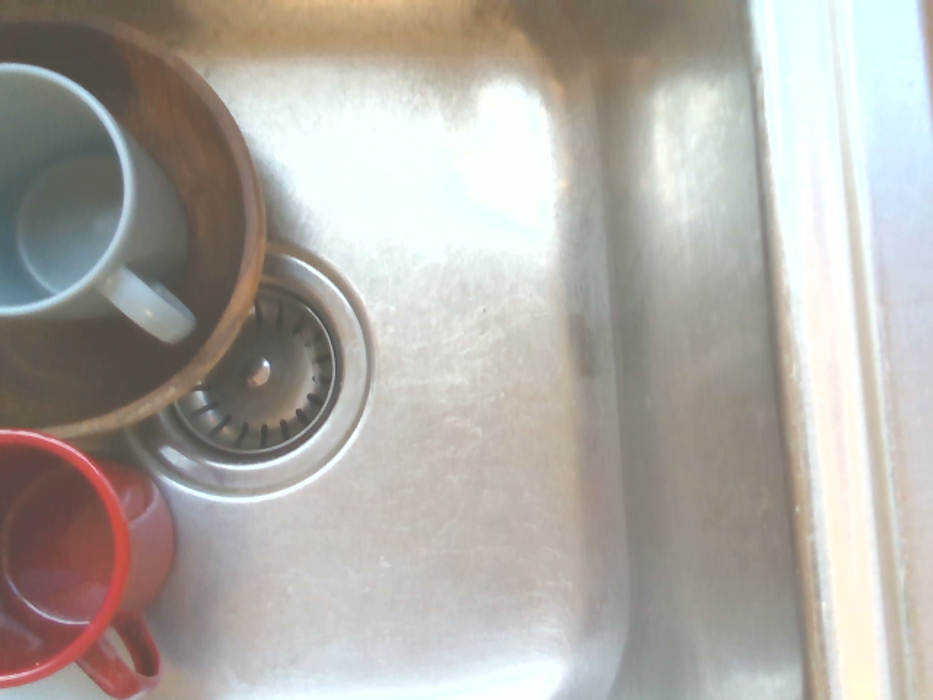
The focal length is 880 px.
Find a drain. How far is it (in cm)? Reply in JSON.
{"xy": [270, 393], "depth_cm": 41.3}
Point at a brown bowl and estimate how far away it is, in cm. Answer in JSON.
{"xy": [76, 378], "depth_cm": 39.0}
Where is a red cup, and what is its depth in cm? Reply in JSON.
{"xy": [85, 524], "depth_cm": 39.2}
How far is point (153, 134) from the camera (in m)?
0.380
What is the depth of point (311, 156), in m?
0.418
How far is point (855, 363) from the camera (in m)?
0.233
